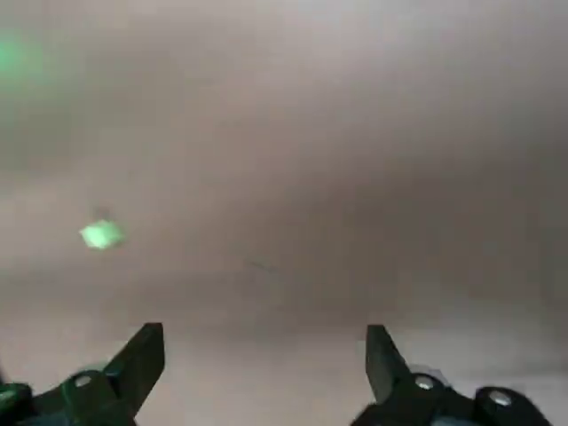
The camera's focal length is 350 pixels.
What distance is point <184, 297> from the camera at?
361 mm
Checking: how far is point <500, 195> from point <73, 299>?
474 mm
Q: distance between point <176, 304> and point <245, 406>?
136 mm
hey which is further back, point <107, 356> or point <176, 304>
point <107, 356>
Checking: how far is point <245, 406> from my camera right now?
375 mm
